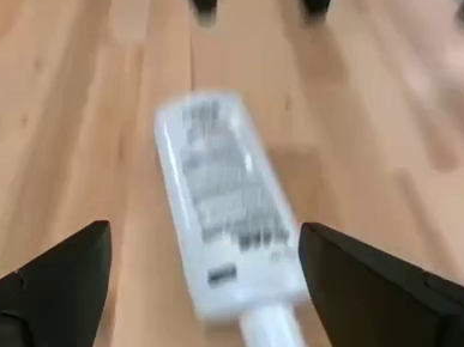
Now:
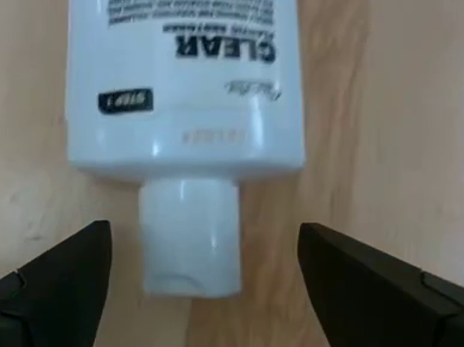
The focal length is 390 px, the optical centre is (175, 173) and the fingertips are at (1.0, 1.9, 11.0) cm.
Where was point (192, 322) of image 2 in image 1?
out of view
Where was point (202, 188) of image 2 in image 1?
[273, 310]
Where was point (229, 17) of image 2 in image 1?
[260, 224]
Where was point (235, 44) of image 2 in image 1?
[267, 236]
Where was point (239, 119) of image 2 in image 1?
[279, 270]
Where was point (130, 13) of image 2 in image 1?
[213, 233]
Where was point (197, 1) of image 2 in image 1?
[243, 221]
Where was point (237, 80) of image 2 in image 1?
[273, 252]
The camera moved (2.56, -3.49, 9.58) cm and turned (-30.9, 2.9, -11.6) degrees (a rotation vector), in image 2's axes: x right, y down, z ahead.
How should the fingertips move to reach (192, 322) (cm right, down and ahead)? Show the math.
Match in image 1: out of view, so can't triangulate
Estimated depth ≈ 11.7 cm
Right of the camera = (x − centre x) × depth / focal length = (192 − 175) × 11.7 / 390 = 0.5 cm
Down from the camera = (y − centre y) × depth / focal length = (322 − 173) × 11.7 / 390 = 4.5 cm
Offset = (right, down, depth) − fingertips = (0.5, 4.5, 11.7) − (1.0, 1.9, 11.0) = (-0.5, 2.6, 0.7) cm
Between the fingers? no
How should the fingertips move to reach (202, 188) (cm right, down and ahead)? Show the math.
Match in image 1: (273, 310)
Lens distortion: small
Corrected for the turn = (273, 310) rotated by (30.9, -2.9, 11.6) degrees = (241, 108)
Disparity in y = 108 − 188 = -80 px
Pixels from centre = 108 − 173 = -65 px
Depth = (focal length × move down − pixels from centre × move ahead) / disparity = (390 × (-3.49) − (-65) × 9.58) / (-80) = (-1361.1 − (-622.7)) / (-80) = -738.4 / (-80) = 9.2 cm
Right of the camera = (x − centre x) × depth / focal length = (202 − 175) × 9.2 / 390 = 0.6 cm
Down from the camera = (y − centre y) × depth / focal length = (188 − 173) × 9.2 / 390 = 0.4 cm
Offset = (right, down, depth) − fingertips = (0.6, 0.4, 9.2) − (1.0, 1.9, 11.0) = (-0.4, -1.5, -1.8) cm
Between the fingers? no
